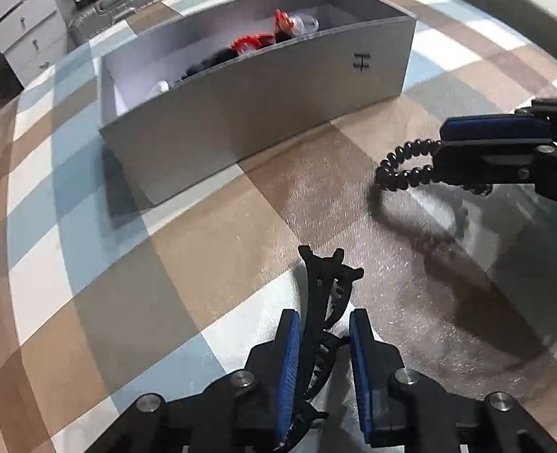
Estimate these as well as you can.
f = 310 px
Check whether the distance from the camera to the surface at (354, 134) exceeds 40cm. no
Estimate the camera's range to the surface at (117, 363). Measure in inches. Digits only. 5.2
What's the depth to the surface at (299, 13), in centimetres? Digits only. 20.3
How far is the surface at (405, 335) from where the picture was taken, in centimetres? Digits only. 12.1
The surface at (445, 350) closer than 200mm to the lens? yes
